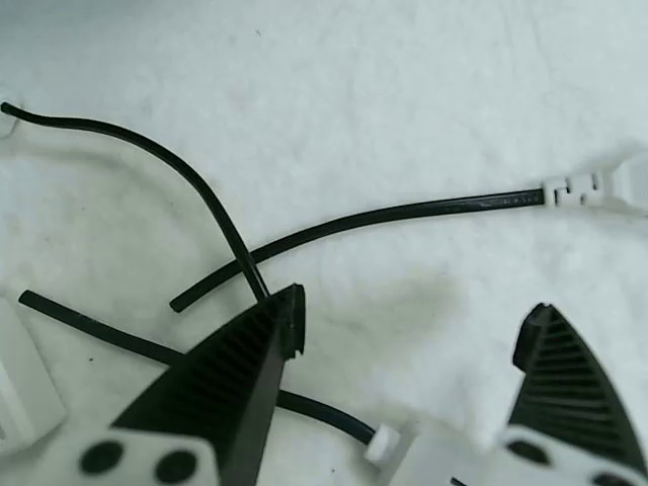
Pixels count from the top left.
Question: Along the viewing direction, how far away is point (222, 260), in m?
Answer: About 0.165 meters.

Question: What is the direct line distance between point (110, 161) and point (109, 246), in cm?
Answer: Straight line: 3.3 centimeters.

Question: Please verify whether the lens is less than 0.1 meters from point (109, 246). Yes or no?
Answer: no

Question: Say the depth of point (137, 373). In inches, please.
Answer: The camera is 6.5 inches from point (137, 373).

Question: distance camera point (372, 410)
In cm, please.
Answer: 15.2 centimeters.

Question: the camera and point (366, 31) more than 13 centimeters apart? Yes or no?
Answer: yes

